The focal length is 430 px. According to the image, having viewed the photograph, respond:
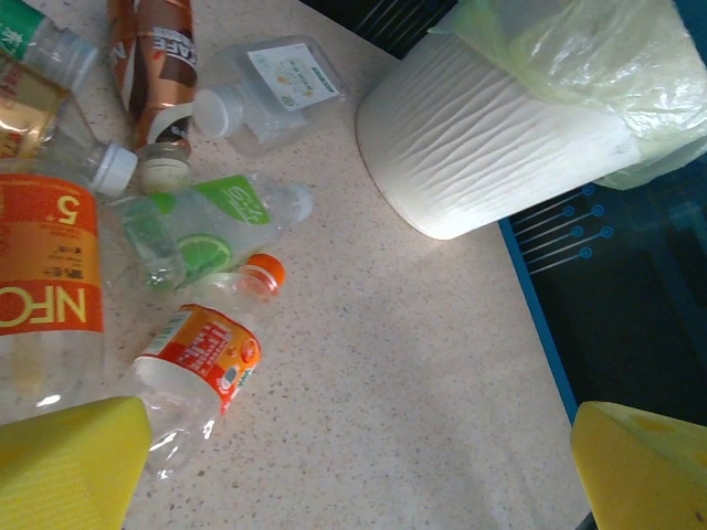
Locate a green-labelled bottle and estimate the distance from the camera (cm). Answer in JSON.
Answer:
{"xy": [210, 237], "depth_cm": 25.9}

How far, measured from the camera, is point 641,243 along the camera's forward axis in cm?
62.2

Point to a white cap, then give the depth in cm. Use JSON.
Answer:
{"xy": [217, 112], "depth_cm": 32.8}

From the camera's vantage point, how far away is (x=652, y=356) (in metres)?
0.606

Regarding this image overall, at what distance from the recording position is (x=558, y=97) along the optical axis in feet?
1.169

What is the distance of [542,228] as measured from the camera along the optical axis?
72.4 centimetres

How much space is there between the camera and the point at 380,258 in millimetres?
459

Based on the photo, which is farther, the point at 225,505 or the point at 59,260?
the point at 225,505

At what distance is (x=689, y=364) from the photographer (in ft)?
1.888

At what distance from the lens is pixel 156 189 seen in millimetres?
288

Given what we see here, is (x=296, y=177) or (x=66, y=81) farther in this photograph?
(x=296, y=177)

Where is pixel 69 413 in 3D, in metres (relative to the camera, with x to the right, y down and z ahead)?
(-0.055, 0.029, 0.082)

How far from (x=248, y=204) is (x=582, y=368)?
23.96 inches

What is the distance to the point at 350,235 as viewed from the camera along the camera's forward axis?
1.441ft

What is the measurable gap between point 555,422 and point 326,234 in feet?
1.384

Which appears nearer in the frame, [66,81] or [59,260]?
[59,260]

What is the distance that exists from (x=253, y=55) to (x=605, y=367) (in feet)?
2.100

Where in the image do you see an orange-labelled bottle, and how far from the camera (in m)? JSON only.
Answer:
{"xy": [199, 353], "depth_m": 0.231}

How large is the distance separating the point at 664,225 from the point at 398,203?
401mm

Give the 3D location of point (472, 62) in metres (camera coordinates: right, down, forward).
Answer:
(0.109, -0.185, 0.392)

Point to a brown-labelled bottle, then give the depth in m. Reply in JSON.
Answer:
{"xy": [155, 55], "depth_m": 0.289}
